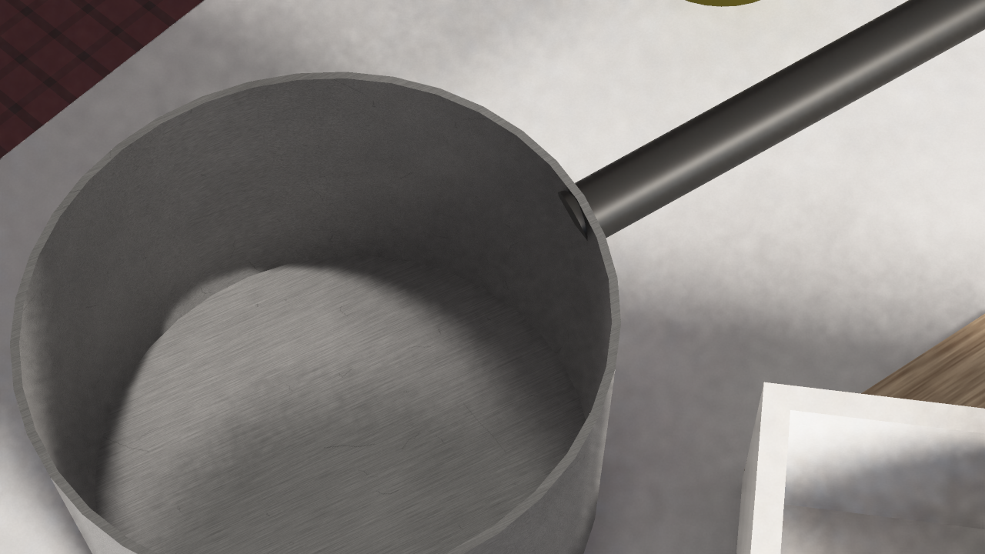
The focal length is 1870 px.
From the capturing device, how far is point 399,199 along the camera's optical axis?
72.1cm

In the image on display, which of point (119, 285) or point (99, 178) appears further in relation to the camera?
point (119, 285)

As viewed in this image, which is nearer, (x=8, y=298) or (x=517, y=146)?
(x=517, y=146)

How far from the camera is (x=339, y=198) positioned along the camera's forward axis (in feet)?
2.376

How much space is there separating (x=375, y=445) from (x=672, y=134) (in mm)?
170

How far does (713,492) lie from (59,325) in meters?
0.248

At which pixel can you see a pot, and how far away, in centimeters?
(365, 309), 74.3 centimeters

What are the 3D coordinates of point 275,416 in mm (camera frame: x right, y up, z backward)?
(-83, -54, -718)

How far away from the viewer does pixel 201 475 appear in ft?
2.312

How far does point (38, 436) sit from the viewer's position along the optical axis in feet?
1.933

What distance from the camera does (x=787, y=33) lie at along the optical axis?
2.694 feet

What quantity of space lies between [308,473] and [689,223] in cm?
18.9

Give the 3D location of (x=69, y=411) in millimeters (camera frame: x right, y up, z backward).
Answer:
(-152, -48, -670)

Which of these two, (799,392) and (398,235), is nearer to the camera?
(799,392)

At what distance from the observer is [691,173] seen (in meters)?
0.639

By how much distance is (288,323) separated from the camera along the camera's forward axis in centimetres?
74.0

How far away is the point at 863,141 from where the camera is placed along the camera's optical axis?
78.9cm

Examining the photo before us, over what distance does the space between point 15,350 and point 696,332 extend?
0.271 metres
